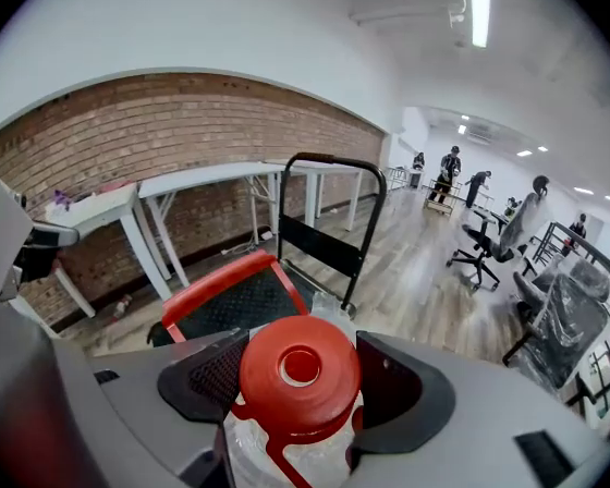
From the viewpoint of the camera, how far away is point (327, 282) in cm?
117.8

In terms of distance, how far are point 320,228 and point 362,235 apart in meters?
0.496

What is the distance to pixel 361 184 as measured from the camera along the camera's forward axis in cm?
296.2

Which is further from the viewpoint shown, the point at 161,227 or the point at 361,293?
the point at 361,293

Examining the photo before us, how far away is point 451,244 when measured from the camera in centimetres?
187.6

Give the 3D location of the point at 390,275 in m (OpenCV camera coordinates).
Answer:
(0.722, 0.256, 1.283)

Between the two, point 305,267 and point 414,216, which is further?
point 414,216

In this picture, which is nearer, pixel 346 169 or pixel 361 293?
pixel 361 293

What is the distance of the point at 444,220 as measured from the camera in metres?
2.756

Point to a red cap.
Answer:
(299, 371)

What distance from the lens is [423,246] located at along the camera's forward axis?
1.751m

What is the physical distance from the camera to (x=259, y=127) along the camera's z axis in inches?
48.30

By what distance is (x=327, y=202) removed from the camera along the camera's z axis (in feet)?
7.799

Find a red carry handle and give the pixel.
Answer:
(215,288)

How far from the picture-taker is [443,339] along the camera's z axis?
2.491ft

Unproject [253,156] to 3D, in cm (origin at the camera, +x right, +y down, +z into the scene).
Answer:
(-44.2, -76.5, 130.1)

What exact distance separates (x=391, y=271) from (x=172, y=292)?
69.12 inches

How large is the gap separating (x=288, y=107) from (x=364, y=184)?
2.192m

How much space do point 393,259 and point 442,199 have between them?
3.215m
